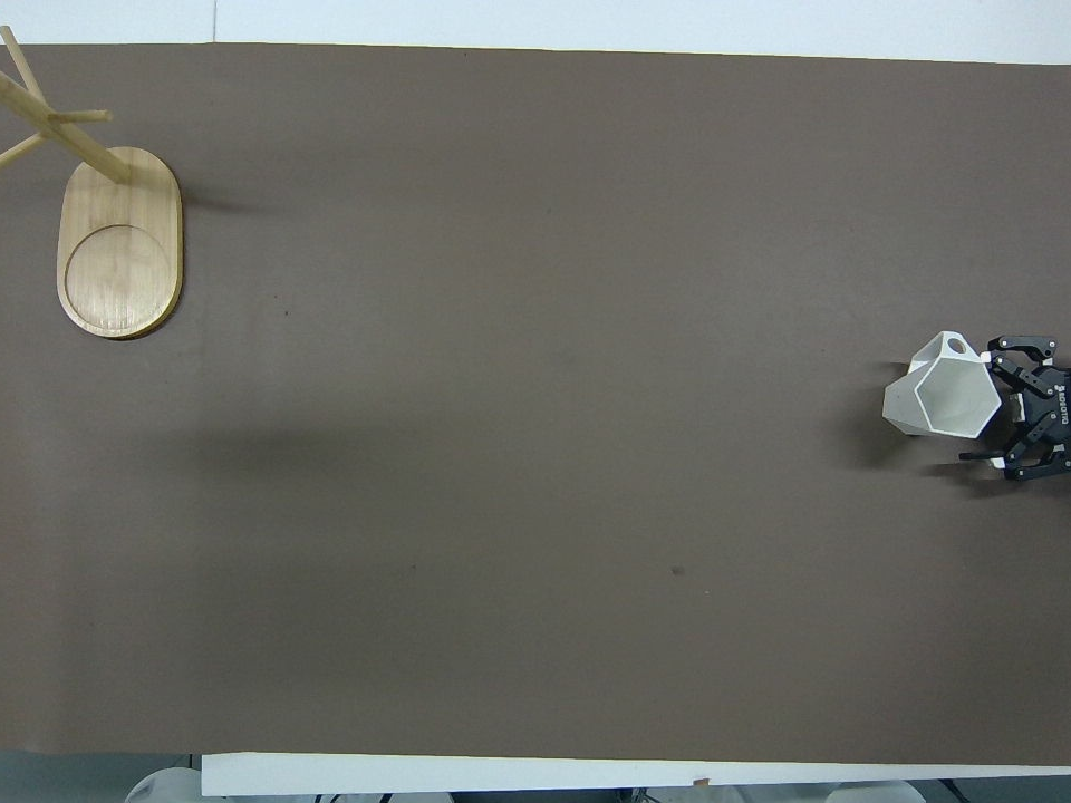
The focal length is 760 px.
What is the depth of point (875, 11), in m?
0.894
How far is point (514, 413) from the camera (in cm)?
85.2
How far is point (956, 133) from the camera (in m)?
0.881
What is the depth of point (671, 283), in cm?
86.7
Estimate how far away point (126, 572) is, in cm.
83.0
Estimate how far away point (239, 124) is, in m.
0.879
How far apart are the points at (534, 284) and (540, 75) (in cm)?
24.8
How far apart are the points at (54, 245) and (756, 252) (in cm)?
80.4
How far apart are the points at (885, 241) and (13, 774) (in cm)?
189.5
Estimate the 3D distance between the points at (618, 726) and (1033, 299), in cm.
67.2
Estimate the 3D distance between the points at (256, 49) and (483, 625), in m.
0.709
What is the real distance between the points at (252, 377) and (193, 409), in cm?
7.3
